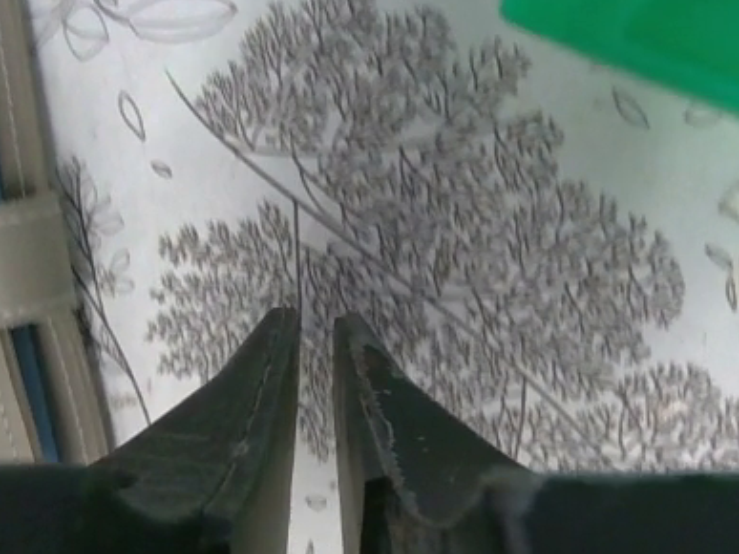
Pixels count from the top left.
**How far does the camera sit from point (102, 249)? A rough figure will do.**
16 centimeters

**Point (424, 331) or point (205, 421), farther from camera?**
point (424, 331)

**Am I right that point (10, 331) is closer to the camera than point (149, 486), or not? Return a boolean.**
false

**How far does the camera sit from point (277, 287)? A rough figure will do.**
15 centimeters

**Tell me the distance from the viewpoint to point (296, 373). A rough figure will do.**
15 centimeters

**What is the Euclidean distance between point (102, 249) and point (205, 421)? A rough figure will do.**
8 centimeters

